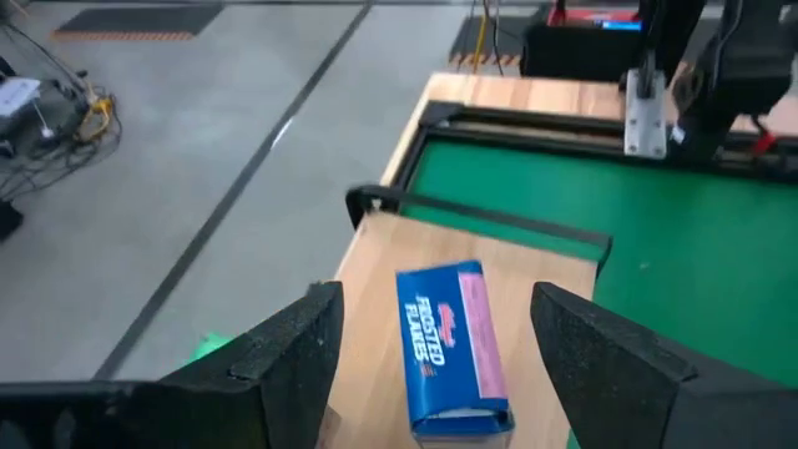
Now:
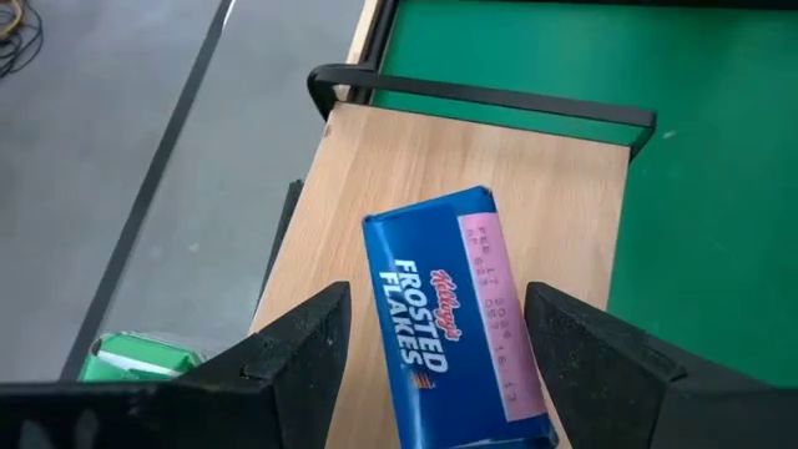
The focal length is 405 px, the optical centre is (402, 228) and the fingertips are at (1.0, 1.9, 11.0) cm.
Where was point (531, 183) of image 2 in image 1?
[519, 284]
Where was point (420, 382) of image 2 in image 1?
[426, 370]
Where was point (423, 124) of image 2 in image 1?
[439, 231]
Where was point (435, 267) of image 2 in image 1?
[442, 303]
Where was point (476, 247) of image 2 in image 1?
[469, 294]
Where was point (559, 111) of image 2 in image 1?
[543, 231]
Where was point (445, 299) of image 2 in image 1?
[446, 322]
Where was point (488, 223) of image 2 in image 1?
[477, 281]
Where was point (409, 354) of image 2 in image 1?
[420, 354]
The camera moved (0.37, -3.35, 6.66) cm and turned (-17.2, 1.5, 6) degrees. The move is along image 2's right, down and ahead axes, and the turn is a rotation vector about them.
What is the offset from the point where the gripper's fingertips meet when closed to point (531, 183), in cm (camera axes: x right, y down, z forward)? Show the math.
In image 1: (519, 284)
Lens distortion: small
With the camera's turn undone = (519, 284) rotated by (17.2, -1.5, -6) degrees = (507, 150)
Shift in y = 150 − 183 = -33 px
Pixels from centre = 150 − 228 = -78 px
Depth = (focal length × move down − pixels from centre × move ahead) ÷ shift = (405 × (-3.35) − (-78) × 6.66) ÷ (-33) = (-1356.75 − (-519.48)) ÷ (-33) = -837.27 ÷ (-33) = 25.4 cm
Right of the camera = (x − centre x) × depth ÷ focal length = (531 − 402) × 25.4 ÷ 405 = 8.1 cm
Down from the camera = (y − centre y) × depth ÷ focal length = (183 − 228) × 25.4 ÷ 405 = -2.8 cm
From the fingertips = (right, down, depth) − fingertips = (8.1, -2.8, 25.4) − (1.0, 1.9, 11.0) = (7.1, -4.7, 14.4) cm
Between the fingers? no
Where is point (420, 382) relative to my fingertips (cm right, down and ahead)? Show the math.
In image 1: (426, 370)
Lens distortion: small
With the camera's turn undone = (426, 370) rotated by (17.2, -1.5, -6) degrees = (422, 241)
Shift in y = 241 − 382 = -141 px
Pixels from centre = 241 − 228 = 13 px
Depth = (focal length × move down − pixels from centre × move ahead) ÷ shift = (405 × (-3.35) − 13 × 6.66) ÷ (-141) = (-1356.75 − 86.58) ÷ (-141) = -1443.33 ÷ (-141) = 10.2 cm
Right of the camera = (x − centre x) × depth ÷ focal length = (420 − 402) × 10.2 ÷ 405 = 0.5 cm
Down from the camera = (y − centre y) × depth ÷ focal length = (382 − 228) × 10.2 ÷ 405 = 3.9 cm
From the fingertips = (right, down, depth) − fingertips = (0.5, 3.9, 10.2) − (1.0, 1.9, 11.0) = (-0.5, 2.0, -0.8) cm
Between the fingers? maybe
